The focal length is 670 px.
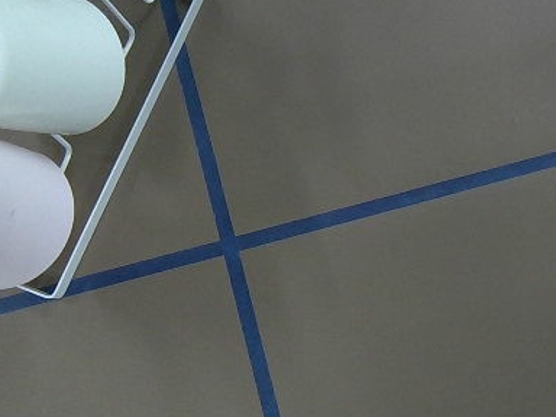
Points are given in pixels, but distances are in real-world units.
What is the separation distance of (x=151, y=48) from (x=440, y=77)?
195mm

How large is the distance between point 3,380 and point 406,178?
28.3cm

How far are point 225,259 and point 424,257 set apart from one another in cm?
12.9

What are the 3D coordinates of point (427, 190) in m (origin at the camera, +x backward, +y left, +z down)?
(-0.438, -0.099, -0.012)

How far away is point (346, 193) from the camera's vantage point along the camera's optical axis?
1.447ft

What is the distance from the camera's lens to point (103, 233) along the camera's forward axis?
0.45m

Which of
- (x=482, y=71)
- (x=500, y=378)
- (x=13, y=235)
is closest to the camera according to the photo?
(x=13, y=235)

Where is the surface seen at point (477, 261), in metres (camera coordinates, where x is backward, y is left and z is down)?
(-0.429, -0.130, 0.035)

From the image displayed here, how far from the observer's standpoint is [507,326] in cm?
42.1

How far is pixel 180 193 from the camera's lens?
17.64 inches

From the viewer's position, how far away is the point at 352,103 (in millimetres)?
450

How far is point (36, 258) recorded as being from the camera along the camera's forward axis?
34.4cm

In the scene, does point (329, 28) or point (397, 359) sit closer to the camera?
point (397, 359)

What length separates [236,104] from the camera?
45.5cm

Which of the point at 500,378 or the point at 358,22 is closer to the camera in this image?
the point at 500,378

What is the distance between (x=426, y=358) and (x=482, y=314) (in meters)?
0.05

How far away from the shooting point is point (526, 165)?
17.16 inches

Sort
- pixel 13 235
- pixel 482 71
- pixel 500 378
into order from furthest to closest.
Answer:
pixel 482 71 → pixel 500 378 → pixel 13 235

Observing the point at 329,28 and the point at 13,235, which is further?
the point at 329,28

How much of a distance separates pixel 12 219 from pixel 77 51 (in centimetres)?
8.6

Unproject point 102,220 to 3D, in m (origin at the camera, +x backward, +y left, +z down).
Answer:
(-0.448, 0.112, 0.008)

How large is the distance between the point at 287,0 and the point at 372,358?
246mm

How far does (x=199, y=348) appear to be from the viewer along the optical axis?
43.2 cm
